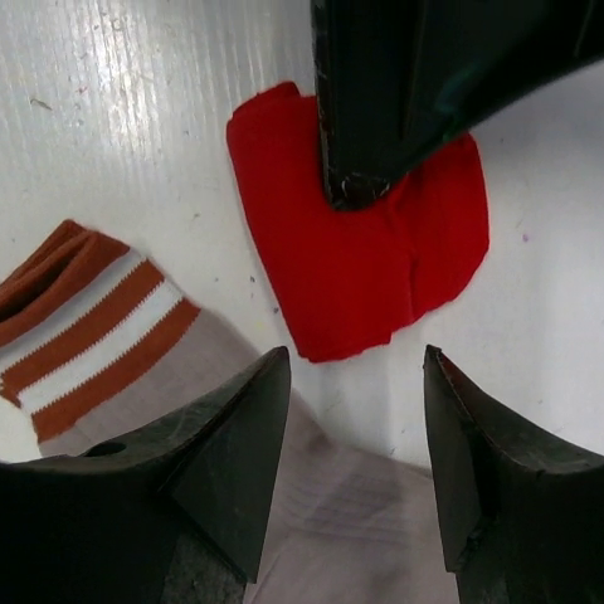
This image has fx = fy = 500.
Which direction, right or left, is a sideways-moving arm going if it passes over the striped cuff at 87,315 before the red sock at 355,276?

Right

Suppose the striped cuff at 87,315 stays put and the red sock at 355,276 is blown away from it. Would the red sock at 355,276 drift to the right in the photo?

Yes

